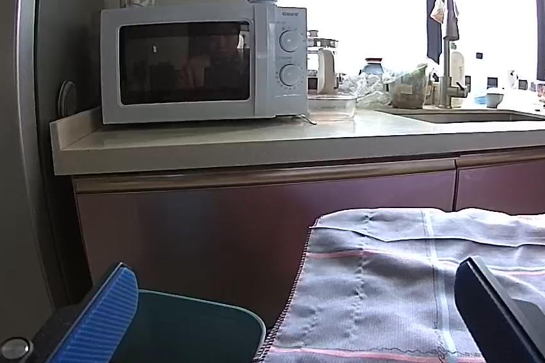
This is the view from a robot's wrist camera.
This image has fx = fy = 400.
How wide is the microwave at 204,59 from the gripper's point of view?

23.8 centimetres

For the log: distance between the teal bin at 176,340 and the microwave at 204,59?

55.6 centimetres

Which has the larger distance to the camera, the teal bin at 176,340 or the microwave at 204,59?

the microwave

